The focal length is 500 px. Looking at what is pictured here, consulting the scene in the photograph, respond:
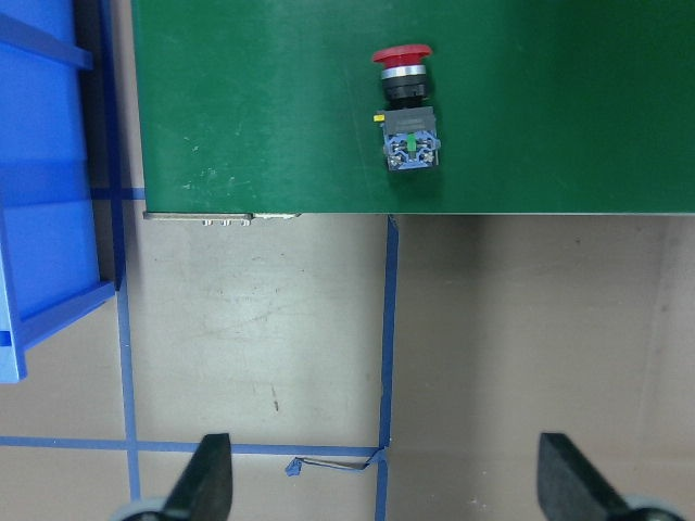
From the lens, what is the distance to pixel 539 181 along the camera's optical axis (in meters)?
0.362

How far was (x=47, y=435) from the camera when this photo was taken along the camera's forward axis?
1.576 feet

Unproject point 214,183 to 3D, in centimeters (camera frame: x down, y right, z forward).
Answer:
(-5.7, -9.8, 36.4)

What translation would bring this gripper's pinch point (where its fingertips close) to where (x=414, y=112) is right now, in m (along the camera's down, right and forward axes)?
(-0.156, 0.030, 0.171)

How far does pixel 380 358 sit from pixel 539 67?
27.1cm

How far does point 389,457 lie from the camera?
0.481 meters

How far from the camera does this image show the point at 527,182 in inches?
14.25

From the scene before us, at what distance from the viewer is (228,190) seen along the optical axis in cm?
36.5

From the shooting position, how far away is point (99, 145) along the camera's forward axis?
1.400 feet

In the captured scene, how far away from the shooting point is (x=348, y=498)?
49.0 cm

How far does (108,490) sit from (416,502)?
0.301 m

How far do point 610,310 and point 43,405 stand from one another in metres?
0.531

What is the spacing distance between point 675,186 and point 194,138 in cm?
34.6

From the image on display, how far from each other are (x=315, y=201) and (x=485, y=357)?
221mm

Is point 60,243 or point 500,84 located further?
point 60,243

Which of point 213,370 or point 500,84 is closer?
point 500,84

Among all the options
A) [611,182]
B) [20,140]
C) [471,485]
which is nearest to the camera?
[20,140]

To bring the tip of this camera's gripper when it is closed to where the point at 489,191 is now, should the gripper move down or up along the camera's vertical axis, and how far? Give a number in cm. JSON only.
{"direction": "up", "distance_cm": 10.9}

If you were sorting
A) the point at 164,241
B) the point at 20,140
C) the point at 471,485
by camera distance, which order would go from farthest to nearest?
the point at 471,485 → the point at 164,241 → the point at 20,140

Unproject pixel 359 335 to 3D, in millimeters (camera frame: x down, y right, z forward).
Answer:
(67, 9, 458)

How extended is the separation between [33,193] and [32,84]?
0.247ft

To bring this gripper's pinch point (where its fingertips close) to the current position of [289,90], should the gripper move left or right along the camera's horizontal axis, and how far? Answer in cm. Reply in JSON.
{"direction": "left", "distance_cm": 5.5}

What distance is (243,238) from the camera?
0.442 m

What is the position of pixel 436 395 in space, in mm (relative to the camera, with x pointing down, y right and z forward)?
(124, 80, 469)

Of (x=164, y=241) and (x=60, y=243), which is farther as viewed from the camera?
(x=164, y=241)

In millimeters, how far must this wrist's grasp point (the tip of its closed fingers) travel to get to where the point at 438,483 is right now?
368

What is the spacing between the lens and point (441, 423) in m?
0.474
